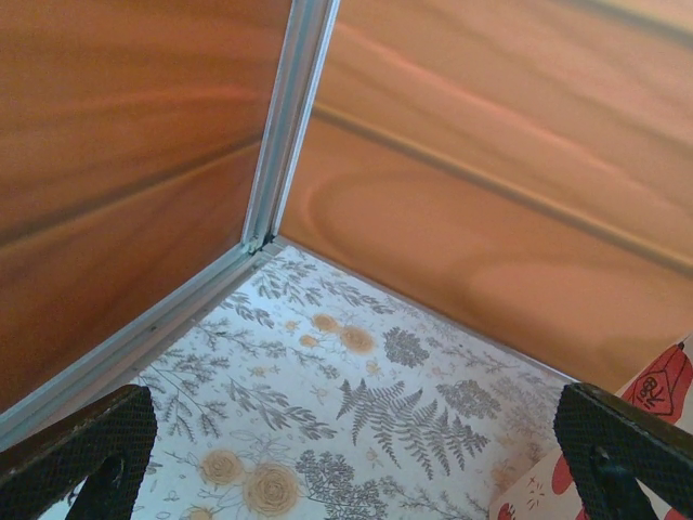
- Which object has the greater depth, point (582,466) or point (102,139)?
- Point (102,139), it's more distant.
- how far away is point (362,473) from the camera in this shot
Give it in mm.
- Approximately 348 millimetres.
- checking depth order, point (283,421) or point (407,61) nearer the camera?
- I'd say point (283,421).
